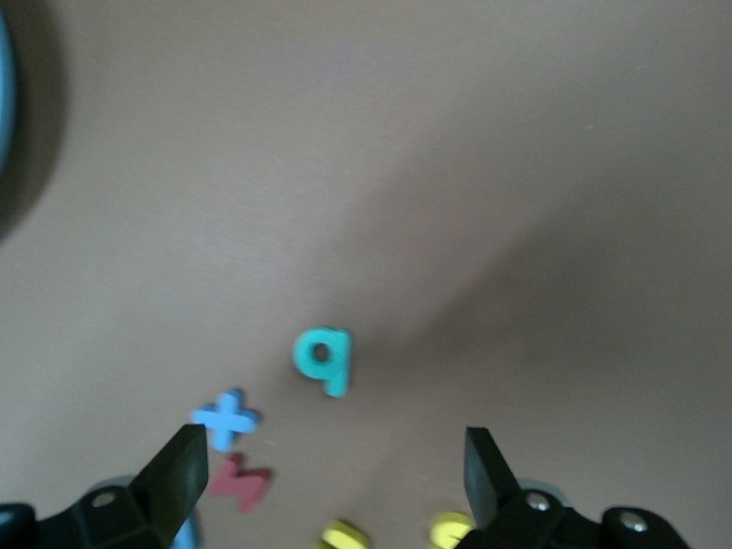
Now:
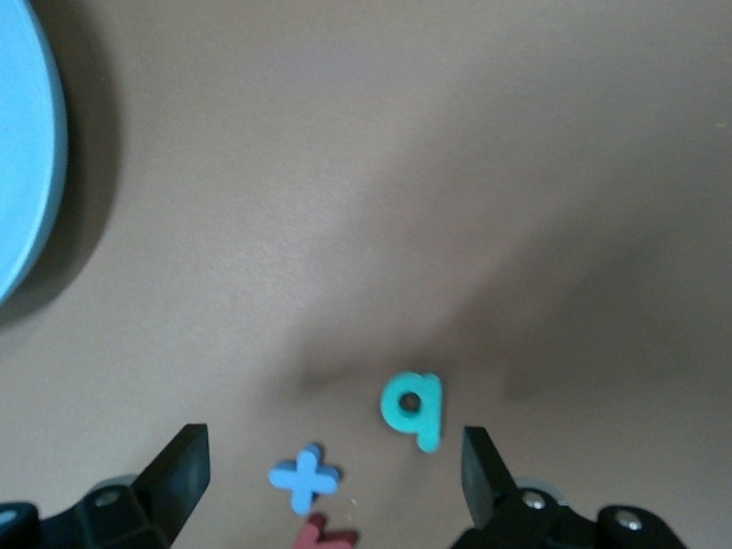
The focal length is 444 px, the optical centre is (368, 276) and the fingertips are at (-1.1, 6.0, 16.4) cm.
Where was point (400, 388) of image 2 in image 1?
[313, 340]
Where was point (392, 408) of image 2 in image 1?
[305, 357]
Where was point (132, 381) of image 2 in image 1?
[68, 326]
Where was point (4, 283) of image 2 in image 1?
out of view
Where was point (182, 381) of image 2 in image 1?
[115, 327]
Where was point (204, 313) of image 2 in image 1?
[139, 267]
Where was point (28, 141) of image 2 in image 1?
out of view
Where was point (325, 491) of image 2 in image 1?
[244, 431]
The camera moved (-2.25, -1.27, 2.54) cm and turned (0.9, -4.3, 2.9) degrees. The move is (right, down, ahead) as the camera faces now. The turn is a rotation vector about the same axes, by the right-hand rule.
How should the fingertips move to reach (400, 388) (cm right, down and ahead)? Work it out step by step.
Match in image 1: (313, 340)
Lens distortion: small
Without the rotation = (313, 340) rotated by (-0.9, 4.3, -2.9) degrees = (350, 349)
Parallax in x = 350 − 400 = -50 px
Pixels from centre = 350 − 368 = -18 px
Depth = (focal length × move right − pixels from centre × move ahead) ÷ parallax = (444 × (-2.25) − (-18) × 2.54) ÷ (-50) = (-999 − (-45.72)) ÷ (-50) = -953.28 ÷ (-50) = 19.1 cm
Right of the camera = (x − centre x) × depth ÷ focal length = (400 − 368) × 19.1 ÷ 444 = 1.4 cm
Down from the camera = (y − centre y) × depth ÷ focal length = (388 − 276) × 19.1 ÷ 444 = 4.8 cm
From the fingertips = (right, down, depth) − fingertips = (1.4, 4.8, 19.1) − (-1.1, 6.0, 16.4) = (2.5, -1.2, 2.7) cm
Between the fingers? no
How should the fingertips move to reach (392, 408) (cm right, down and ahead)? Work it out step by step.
Match in image 1: (305, 357)
Lens distortion: small
Without the rotation = (305, 357) rotated by (-0.9, 4.3, -2.9) degrees = (343, 366)
Parallax in x = 343 − 392 = -49 px
Pixels from centre = 343 − 368 = -25 px
Depth = (focal length × move right − pixels from centre × move ahead) ÷ parallax = (444 × (-2.25) − (-25) × 2.54) ÷ (-49) = (-999 − (-63.5)) ÷ (-49) = -935.5 ÷ (-49) = 19.1 cm
Right of the camera = (x − centre x) × depth ÷ focal length = (392 − 368) × 19.1 ÷ 444 = 1.0 cm
Down from the camera = (y − centre y) × depth ÷ focal length = (408 − 276) × 19.1 ÷ 444 = 5.7 cm
From the fingertips = (right, down, depth) − fingertips = (1.0, 5.7, 19.1) − (-1.1, 6.0, 16.4) = (2.1, -0.3, 2.7) cm
Between the fingers? no
